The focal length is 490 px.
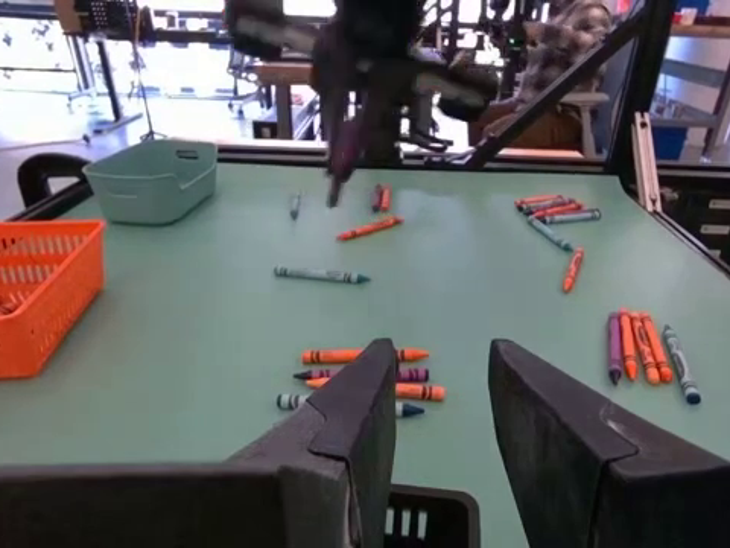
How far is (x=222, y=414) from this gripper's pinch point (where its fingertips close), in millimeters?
260

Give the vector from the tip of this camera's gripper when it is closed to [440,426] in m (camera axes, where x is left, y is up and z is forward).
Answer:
(-0.033, -0.081, 0.214)

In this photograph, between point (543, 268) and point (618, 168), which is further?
point (618, 168)

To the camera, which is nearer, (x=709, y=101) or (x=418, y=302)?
(x=418, y=302)

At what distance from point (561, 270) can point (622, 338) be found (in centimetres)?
12.8

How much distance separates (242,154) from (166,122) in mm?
3060

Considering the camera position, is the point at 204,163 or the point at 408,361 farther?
the point at 204,163

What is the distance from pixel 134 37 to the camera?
3.525 metres

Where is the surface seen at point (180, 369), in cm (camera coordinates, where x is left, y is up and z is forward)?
(13.6, -7.0, 37.2)

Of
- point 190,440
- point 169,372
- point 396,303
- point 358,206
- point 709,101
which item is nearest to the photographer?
point 190,440

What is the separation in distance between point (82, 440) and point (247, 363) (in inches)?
4.50

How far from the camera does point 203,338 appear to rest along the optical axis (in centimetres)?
40.3

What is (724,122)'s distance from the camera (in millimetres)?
3375

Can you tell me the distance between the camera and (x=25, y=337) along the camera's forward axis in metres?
0.335

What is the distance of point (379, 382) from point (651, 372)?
1.123ft

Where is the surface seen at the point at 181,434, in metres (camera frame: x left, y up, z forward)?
(0.115, -0.101, 0.317)

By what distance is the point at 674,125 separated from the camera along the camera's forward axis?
3285 millimetres

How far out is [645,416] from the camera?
0.324 m

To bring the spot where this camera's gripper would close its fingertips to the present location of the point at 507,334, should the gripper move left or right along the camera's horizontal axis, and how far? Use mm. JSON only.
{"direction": "right", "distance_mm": 102}

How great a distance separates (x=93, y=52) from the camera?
147.40 inches

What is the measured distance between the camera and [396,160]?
2.500 ft

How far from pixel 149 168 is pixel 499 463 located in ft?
1.921

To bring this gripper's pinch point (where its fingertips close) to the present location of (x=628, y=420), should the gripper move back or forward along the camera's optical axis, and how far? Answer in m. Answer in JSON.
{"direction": "back", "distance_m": 0.042}

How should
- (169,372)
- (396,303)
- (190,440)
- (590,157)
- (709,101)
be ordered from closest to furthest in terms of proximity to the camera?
(190,440) → (169,372) → (396,303) → (590,157) → (709,101)

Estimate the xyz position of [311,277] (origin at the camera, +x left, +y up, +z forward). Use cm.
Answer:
(5.1, -0.4, 48.2)

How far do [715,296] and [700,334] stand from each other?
77 mm

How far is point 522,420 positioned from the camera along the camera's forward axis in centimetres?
8.1
